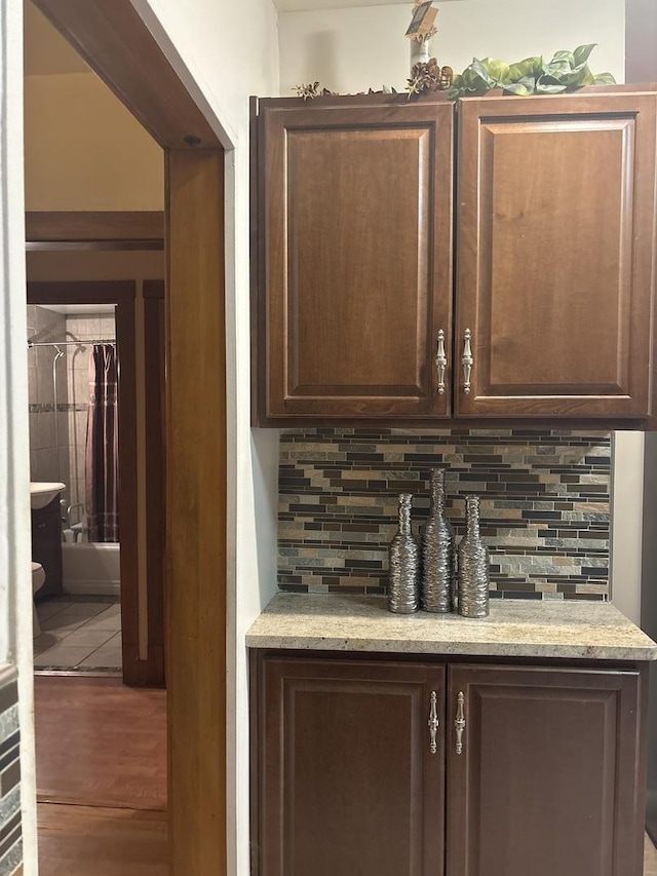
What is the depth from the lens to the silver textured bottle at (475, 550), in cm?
172.2
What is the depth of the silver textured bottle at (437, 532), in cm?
176.3
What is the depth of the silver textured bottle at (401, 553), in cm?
175.9
